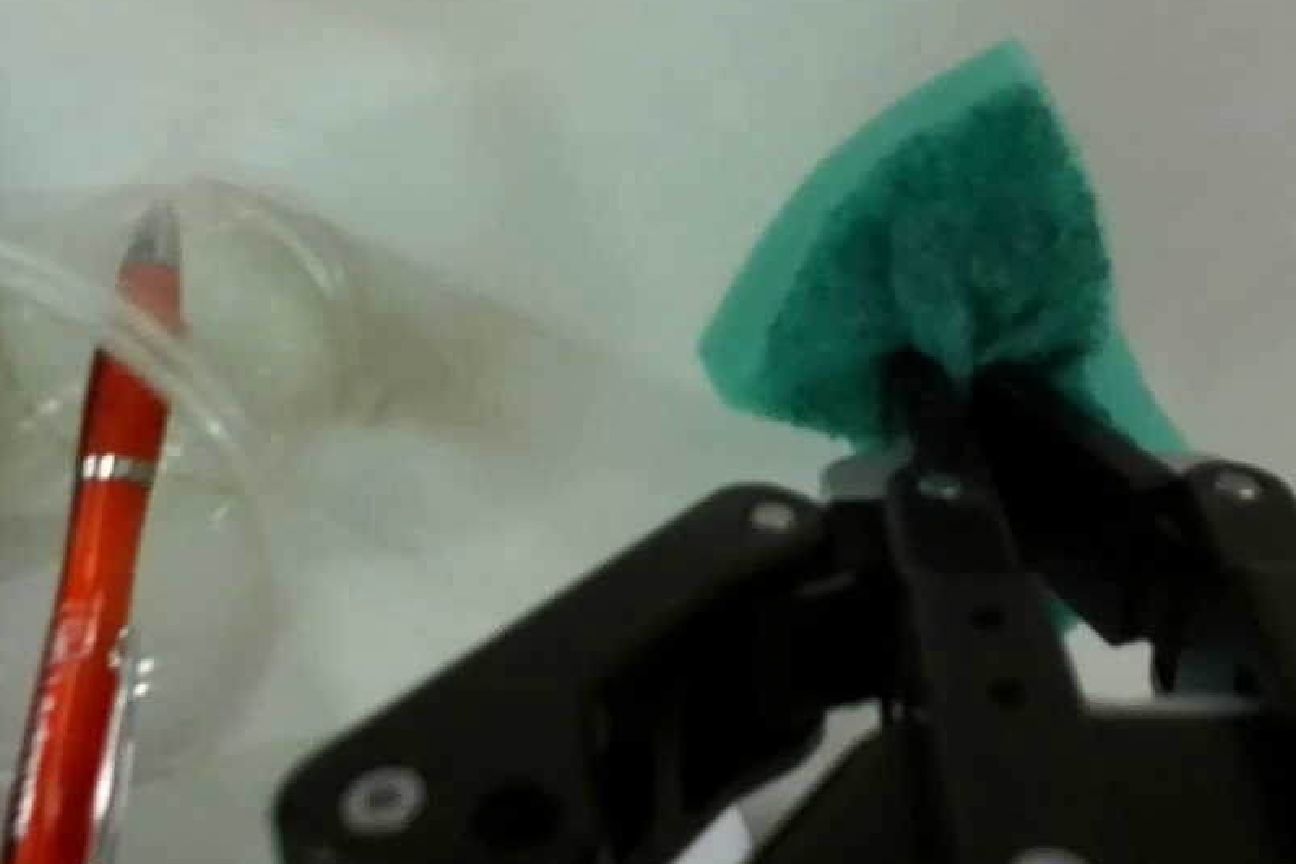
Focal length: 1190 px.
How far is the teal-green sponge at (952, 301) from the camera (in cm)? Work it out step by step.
True span ≈ 6.1 cm
Opposite edges: (715, 390), (1107, 244)
Apparent span = √((1107 - 715)² + (390 - 244)²) = 418 px
Distance = focal length × true span / apparent span = 1190 × 6.1 / 418 = 17.4 cm
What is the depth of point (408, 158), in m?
0.223
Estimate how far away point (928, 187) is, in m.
0.164
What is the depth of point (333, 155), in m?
0.224
